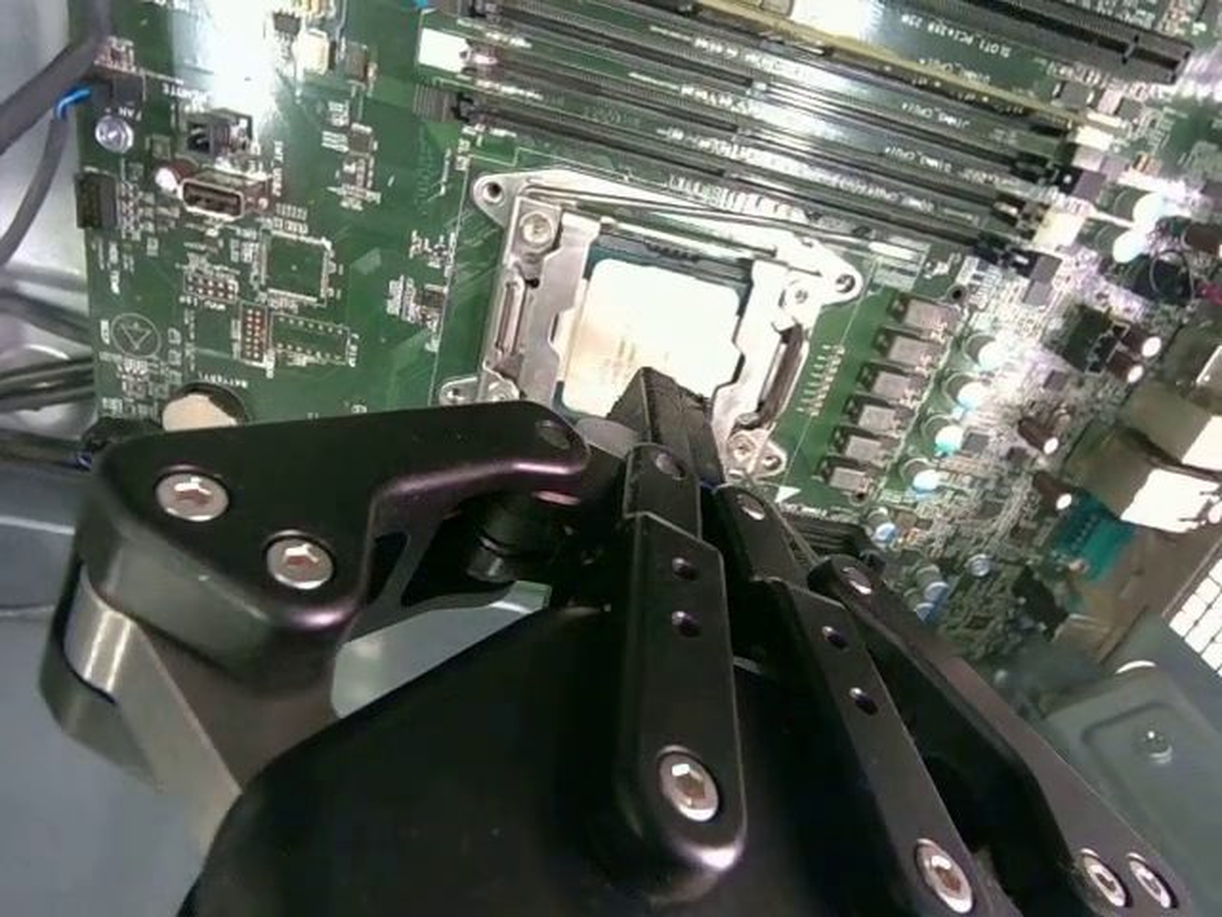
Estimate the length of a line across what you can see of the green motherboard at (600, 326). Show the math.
Real span ≈ 30.3 cm
Endpoints: (96, 326), (1194, 326)
Span in pixels = 1194 − 96 = 1098 px
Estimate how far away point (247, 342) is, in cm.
20.3
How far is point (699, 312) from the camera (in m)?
0.20
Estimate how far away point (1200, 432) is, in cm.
19.8
